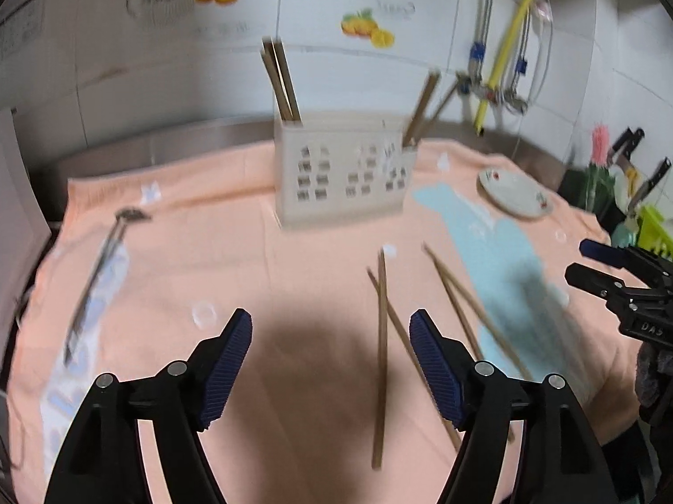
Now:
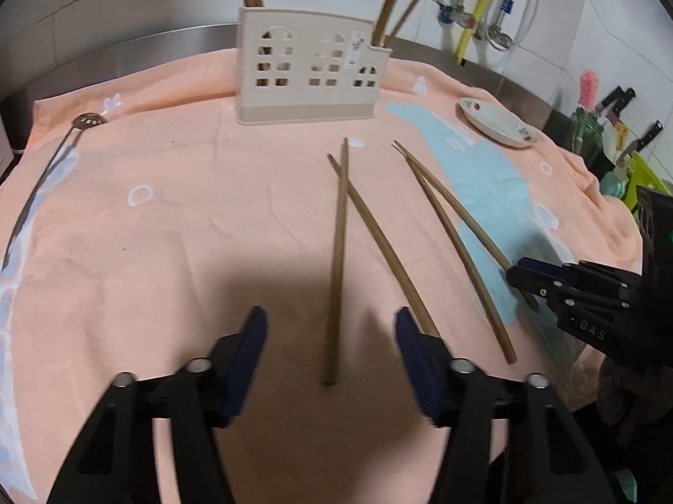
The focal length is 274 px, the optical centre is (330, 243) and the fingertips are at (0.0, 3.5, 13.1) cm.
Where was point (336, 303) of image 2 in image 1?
[382, 410]
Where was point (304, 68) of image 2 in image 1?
[341, 181]
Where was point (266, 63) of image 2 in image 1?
[305, 178]
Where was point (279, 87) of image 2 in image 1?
[319, 199]
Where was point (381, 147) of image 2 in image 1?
[412, 252]
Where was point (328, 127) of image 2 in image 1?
[363, 229]
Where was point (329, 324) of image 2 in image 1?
[377, 421]
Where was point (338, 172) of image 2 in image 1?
[377, 291]
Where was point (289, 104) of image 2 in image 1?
[327, 211]
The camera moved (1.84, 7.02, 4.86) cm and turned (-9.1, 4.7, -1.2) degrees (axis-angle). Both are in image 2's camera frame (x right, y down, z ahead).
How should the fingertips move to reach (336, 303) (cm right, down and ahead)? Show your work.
In image 1: (382, 410)
Lens distortion: too large to triangulate
Estimated depth ≈ 16.4 cm
Right of the camera = (x − centre x) × depth ÷ focal length = (336 − 330) × 16.4 ÷ 274 = 0.4 cm
Down from the camera = (y − centre y) × depth ÷ focal length = (303 − 243) × 16.4 ÷ 274 = 3.6 cm
Offset = (right, down, depth) − fingertips = (0.4, 3.6, 16.4) − (0.0, 3.5, 13.1) = (0.4, 0.1, 3.3) cm
Between the fingers? no
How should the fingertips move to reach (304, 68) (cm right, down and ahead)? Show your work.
In image 1: (341, 181)
Lens distortion: too large to triangulate
Estimated depth ≈ 26.3 cm
Right of the camera ≈ -3.0 cm
Down from the camera ≈ -19.7 cm
Offset = (right, down, depth) − fingertips = (-3.0, -19.7, 26.3) − (0.0, 3.5, 13.1) = (-3.0, -23.2, 13.2) cm
Between the fingers? no
